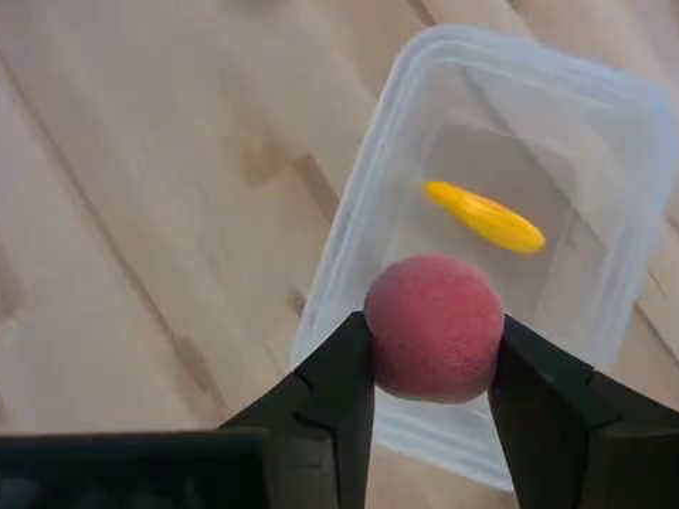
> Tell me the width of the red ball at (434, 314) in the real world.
2.6 cm
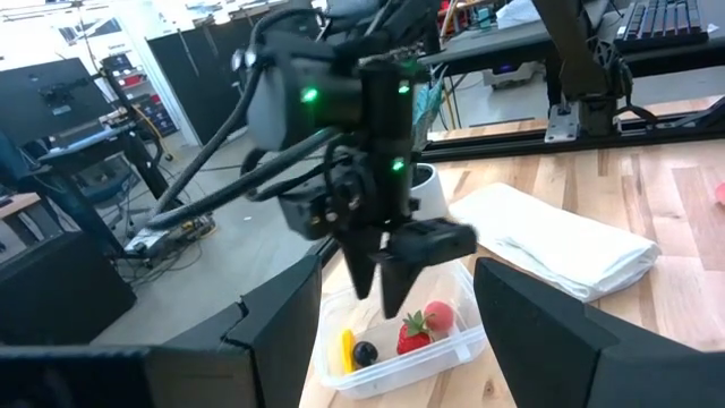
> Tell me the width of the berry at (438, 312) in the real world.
3.1 cm
